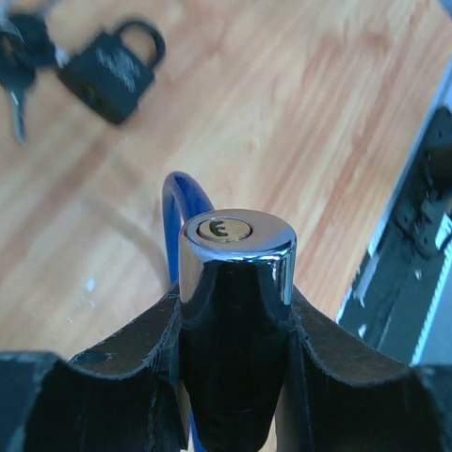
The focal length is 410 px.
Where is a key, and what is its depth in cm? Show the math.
Location: (13, 74)
Endpoints: (15, 60), (15, 137)
Size in pixels = 137 - 60 = 77 px
Actual size: about 5.3 cm
Distance from the camera = focal length * actual size / size in pixels = 410 * 5.3 / 77 = 28.2 cm
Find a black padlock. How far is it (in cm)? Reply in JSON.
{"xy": [105, 74], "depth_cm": 28.5}
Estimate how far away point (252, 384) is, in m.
0.085
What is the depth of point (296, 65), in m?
0.418
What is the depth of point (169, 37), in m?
0.347
